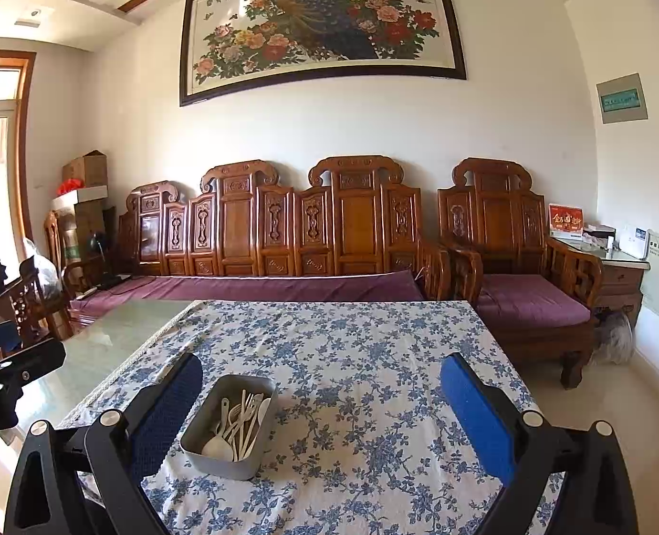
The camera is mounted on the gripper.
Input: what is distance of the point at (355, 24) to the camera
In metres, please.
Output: The camera is 1.32 meters from the point at (355, 24).
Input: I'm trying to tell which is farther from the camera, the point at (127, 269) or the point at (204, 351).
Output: The point at (127, 269) is deeper.
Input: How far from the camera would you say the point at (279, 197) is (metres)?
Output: Approximately 1.64 meters.
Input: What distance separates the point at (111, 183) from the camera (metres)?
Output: About 1.81 meters.
